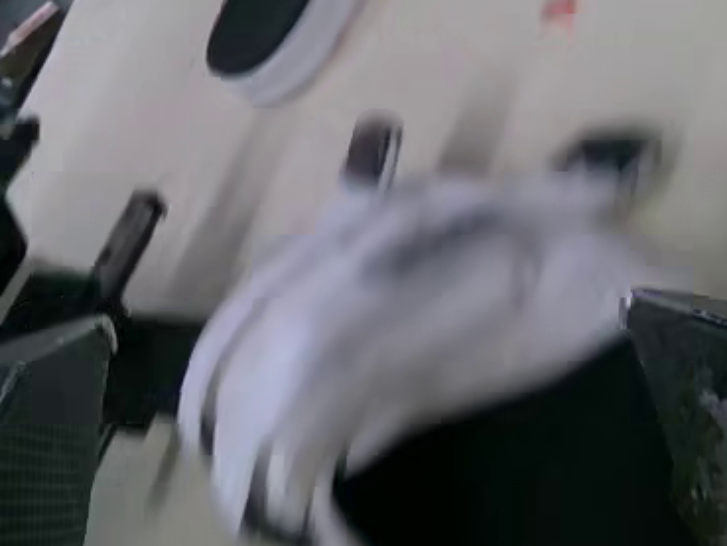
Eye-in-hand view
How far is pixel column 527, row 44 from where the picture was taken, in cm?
~26.4cm.

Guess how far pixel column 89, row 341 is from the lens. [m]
~0.098m.

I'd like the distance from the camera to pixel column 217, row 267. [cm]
~32.7cm.

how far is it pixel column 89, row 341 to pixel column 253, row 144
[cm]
~26.6cm.

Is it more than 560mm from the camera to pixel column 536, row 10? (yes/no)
No.

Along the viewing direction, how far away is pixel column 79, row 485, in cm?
~8.7cm.

